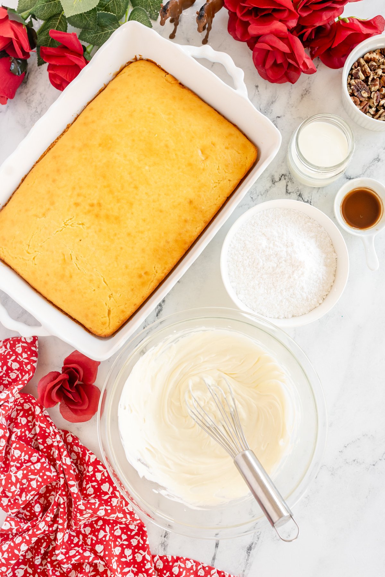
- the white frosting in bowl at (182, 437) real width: 22.2 centimetres.
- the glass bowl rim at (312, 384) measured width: 28.5 centimetres.
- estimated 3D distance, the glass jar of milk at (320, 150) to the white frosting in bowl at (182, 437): 41.2 centimetres.
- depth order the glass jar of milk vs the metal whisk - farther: The glass jar of milk.
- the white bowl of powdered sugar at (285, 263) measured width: 16.7 centimetres.
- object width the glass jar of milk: 8.2 centimetres.
